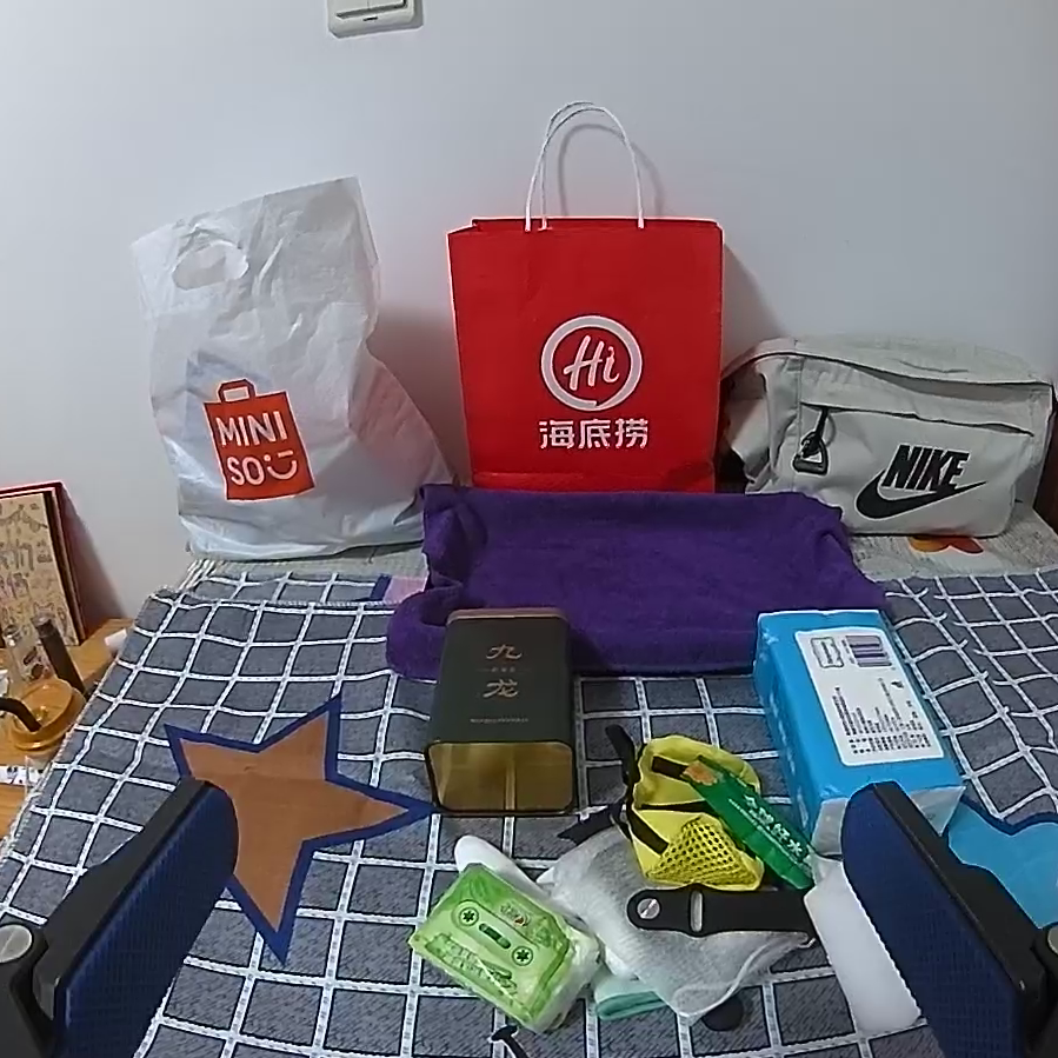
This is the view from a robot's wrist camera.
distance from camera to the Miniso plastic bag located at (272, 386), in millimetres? 516 millimetres.
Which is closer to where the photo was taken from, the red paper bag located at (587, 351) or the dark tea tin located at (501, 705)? The dark tea tin.
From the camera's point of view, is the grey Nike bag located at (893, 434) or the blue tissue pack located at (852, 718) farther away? The grey Nike bag.
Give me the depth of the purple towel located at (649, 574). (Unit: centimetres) 59.7 centimetres.
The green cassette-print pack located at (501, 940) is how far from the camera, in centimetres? 29.8 centimetres.
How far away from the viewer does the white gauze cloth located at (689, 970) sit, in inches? 11.5 inches.
